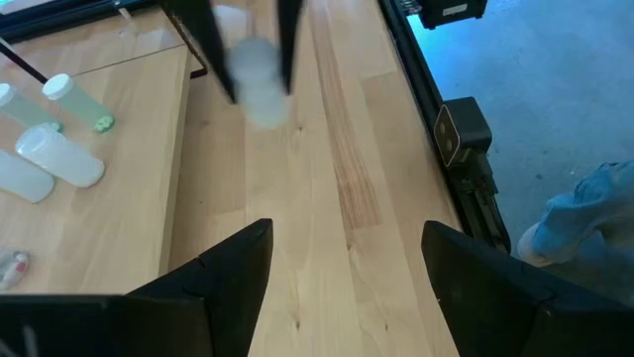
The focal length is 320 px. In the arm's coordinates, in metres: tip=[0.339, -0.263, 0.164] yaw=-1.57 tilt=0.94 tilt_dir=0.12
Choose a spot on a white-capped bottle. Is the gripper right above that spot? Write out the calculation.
White-capped bottle: at (18, 108)
Going straight down, the gripper lands at: (369, 323)
Gap right in the image ≈ -0.335 m
Gap up in the image ≈ 0.198 m
Image right, in the arm's axes = (cos(yaw), sin(yaw)) = (cos(-1.57), sin(-1.57)) = (0.001, -1.000)
Image up, in the arm's axes = (-sin(yaw), cos(yaw)) = (1.000, 0.001)
Move = gap right * image right + gap up * image up = -0.335 * (0.001, -1.000) + 0.198 * (1.000, 0.001) = (0.198, 0.335) m
Goal = tip + move = (0.339, -0.263) + (0.198, 0.335) = (0.537, 0.072) m
Length of the move = sqrt(0.198^2 + 0.335^2) = 0.389 m
Lined up (within 0.02 m)? 0.389 >= 0.02, so no
